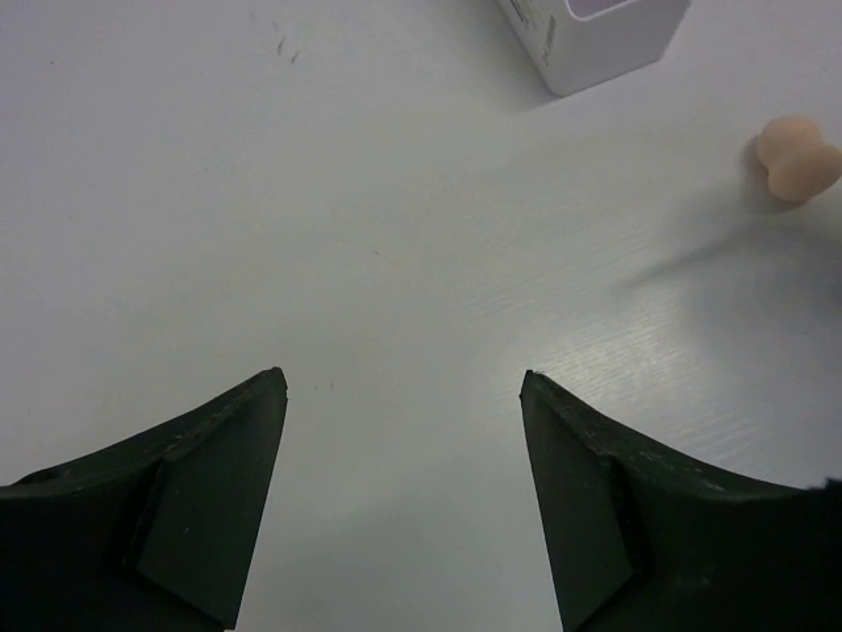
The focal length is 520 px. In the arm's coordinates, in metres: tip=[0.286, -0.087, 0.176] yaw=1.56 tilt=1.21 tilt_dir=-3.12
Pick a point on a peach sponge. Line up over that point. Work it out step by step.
Peach sponge: pixel (796, 158)
Where the gripper would land: (440, 441)
Error right in the picture ≈ 0.223 m
Error up in the picture ≈ 0.158 m
Picture right, in the arm's axes = (cos(yaw), sin(yaw)) = (cos(1.56), sin(1.56)) = (0.011, 1.000)
Picture up, in the arm's axes = (-sin(yaw), cos(yaw)) = (-1.000, 0.011)
Move = error right · picture right + error up · picture up = 0.223 · (0.011, 1.000) + 0.158 · (-1.000, 0.011) = (-0.156, 0.225) m
Target = tip + move = (0.286, -0.087) + (-0.156, 0.225) = (0.130, 0.138) m
Length of the move = √((-0.156)² + 0.225²) = 0.274 m
Already lined up (within 0.02 m)? 0.274 ≥ 0.02, so no
